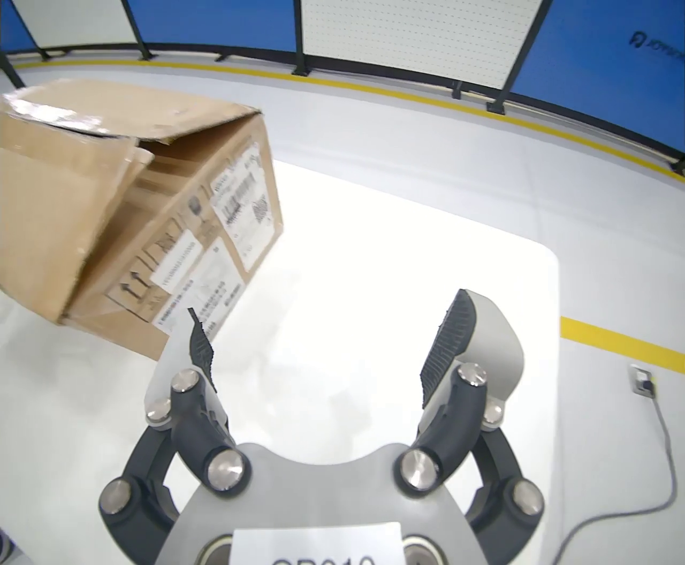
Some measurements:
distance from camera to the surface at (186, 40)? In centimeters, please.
It's 207.0 cm away.
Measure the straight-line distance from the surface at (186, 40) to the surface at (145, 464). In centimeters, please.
Just about 322.2 cm.
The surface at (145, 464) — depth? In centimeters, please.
About 7.0 cm from the camera.
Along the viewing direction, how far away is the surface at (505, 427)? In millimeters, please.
266 mm or so.
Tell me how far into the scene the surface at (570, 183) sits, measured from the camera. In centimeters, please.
It's roughly 139.4 cm from the lens.
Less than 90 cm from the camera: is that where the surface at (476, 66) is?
No
